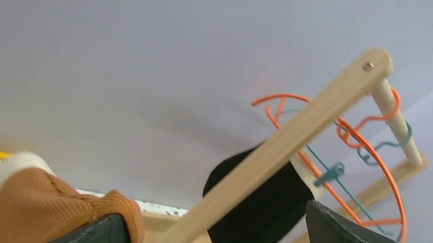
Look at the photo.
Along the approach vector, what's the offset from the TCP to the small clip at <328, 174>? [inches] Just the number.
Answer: 8.7
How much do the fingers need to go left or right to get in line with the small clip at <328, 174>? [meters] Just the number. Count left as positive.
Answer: -0.165
